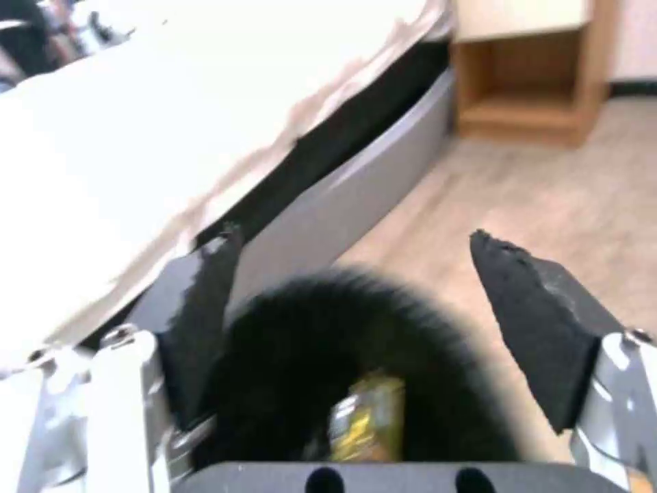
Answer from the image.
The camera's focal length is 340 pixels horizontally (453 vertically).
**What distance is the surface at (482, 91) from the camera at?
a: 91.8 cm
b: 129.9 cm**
b

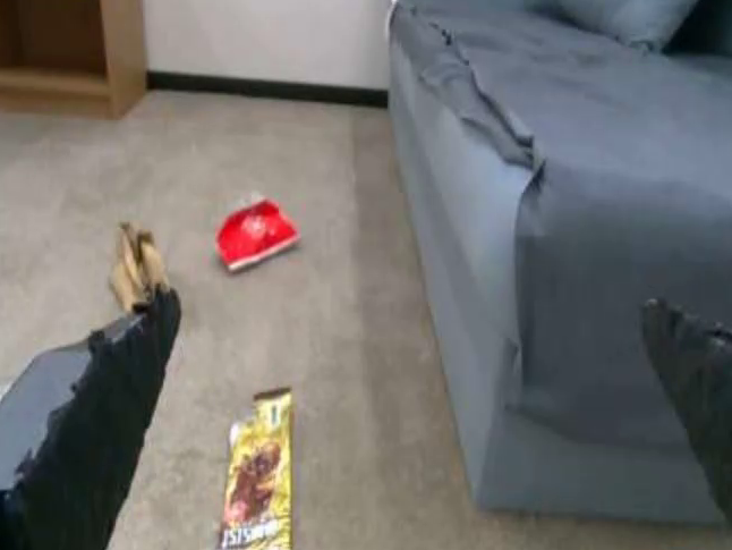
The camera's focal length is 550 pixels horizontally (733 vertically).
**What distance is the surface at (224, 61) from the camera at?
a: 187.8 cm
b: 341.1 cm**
a

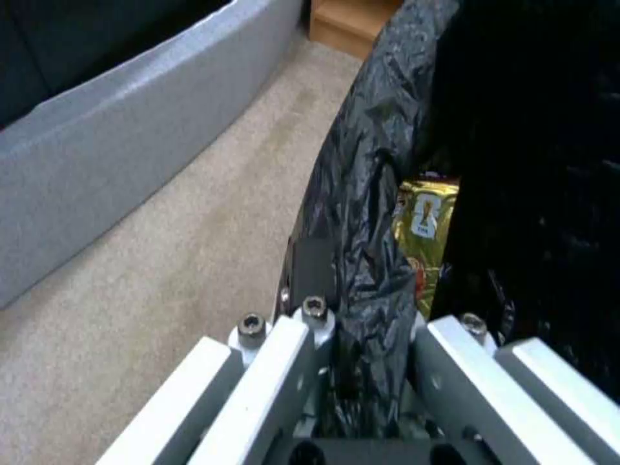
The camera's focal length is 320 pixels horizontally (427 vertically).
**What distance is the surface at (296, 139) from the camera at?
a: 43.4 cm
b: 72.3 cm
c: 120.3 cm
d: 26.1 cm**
b

